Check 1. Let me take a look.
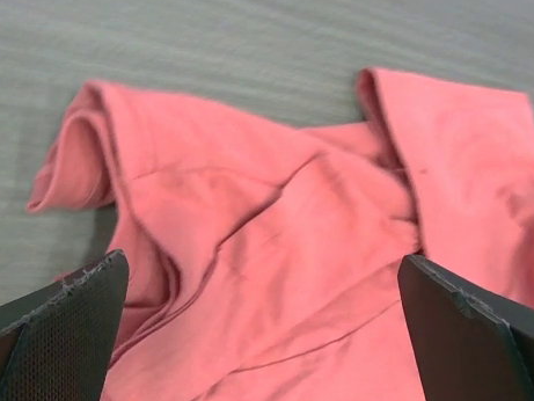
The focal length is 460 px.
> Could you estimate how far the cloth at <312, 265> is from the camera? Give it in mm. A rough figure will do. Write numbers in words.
two hundred sixty-four millimetres
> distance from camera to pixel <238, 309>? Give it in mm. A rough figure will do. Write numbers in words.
two hundred forty-six millimetres
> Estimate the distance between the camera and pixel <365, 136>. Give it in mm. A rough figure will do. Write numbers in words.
three hundred twenty-eight millimetres
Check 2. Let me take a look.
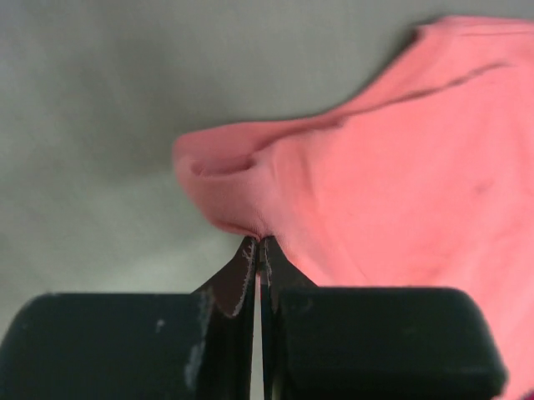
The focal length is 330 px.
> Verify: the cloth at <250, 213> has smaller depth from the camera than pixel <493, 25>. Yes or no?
yes
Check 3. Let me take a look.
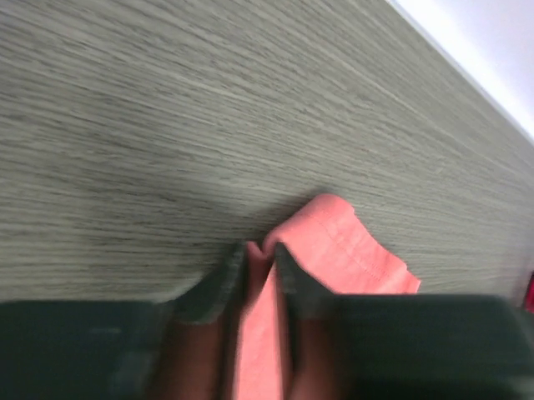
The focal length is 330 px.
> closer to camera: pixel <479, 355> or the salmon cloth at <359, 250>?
pixel <479, 355>
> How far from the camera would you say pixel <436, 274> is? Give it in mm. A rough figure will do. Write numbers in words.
two hundred eighty-nine millimetres
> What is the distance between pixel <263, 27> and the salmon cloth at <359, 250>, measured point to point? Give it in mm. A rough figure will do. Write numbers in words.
one hundred thirty-seven millimetres
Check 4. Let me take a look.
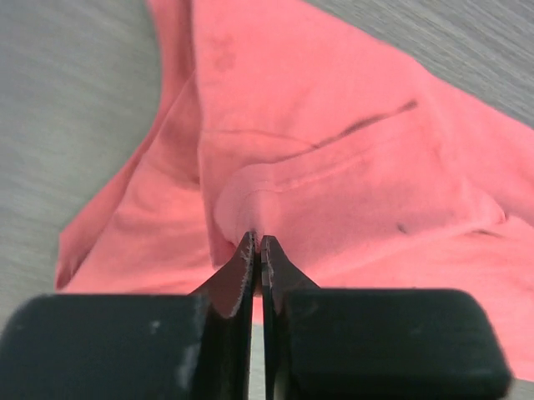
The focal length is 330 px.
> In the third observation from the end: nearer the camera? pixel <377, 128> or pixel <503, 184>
pixel <377, 128>
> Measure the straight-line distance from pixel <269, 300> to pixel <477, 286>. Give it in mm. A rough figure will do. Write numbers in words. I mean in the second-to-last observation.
three hundred four millimetres
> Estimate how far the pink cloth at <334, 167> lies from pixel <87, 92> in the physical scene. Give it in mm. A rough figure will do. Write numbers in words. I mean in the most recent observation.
one hundred seventy-two millimetres
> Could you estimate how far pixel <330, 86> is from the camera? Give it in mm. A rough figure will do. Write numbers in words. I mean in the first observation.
three hundred thirty-one millimetres
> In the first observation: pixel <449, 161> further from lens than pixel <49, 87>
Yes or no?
yes
